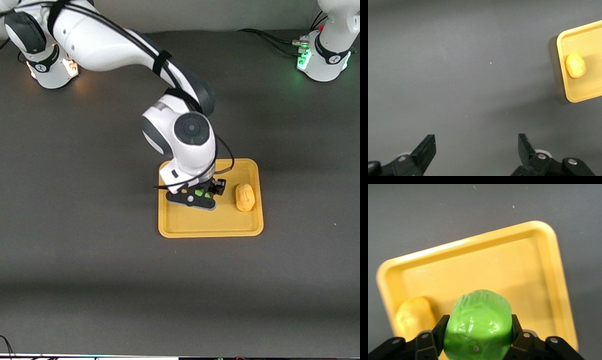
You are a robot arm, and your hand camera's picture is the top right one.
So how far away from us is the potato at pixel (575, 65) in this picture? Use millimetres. 475 mm
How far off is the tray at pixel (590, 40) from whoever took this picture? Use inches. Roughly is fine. 20 in
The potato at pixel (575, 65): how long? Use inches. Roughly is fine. 3 in
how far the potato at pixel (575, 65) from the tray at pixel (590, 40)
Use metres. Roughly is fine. 0.13 m
